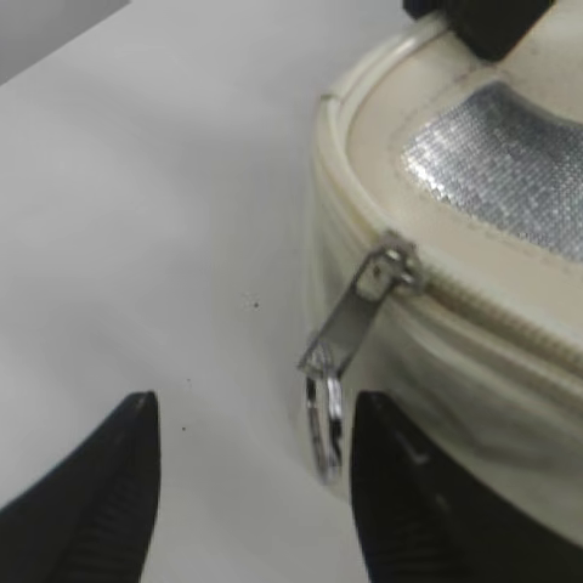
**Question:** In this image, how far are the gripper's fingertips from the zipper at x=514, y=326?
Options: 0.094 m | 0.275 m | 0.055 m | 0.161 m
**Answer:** 0.055 m

